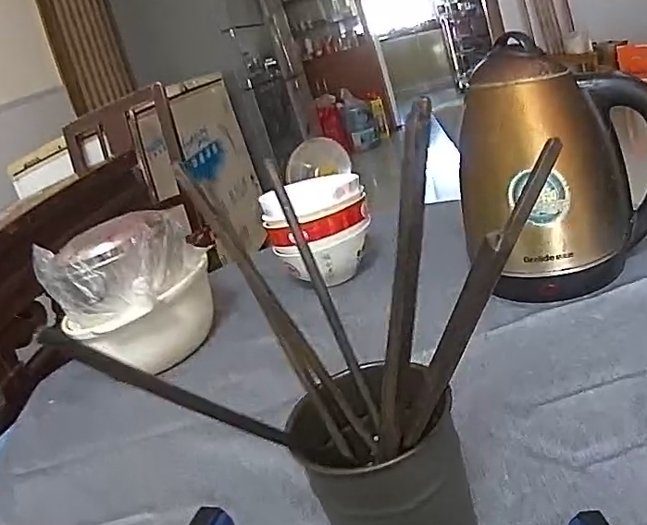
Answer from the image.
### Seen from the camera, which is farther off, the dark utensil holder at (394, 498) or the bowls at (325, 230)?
bowls

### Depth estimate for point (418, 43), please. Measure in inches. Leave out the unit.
186.7

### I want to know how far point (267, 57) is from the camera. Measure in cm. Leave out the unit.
335.7

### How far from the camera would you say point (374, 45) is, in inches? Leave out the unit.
175.1

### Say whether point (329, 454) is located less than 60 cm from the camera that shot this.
yes

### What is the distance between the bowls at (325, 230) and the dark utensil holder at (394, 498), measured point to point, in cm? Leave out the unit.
39.5

